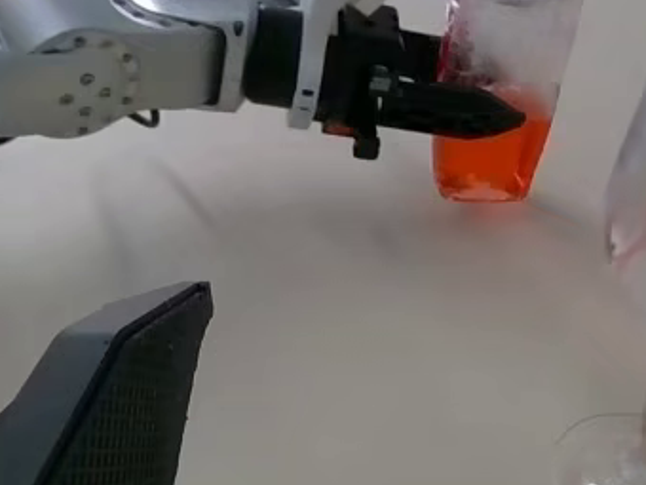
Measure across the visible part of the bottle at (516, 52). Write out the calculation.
Real size ≈ 6.3 cm
Endpoints: (447, 35), (564, 65)
Size in the image = sqrt((564 - 447)^2 + (65 - 35)^2) = 121 px
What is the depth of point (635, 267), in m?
0.215
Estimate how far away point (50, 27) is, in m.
0.308
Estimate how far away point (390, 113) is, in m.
0.373
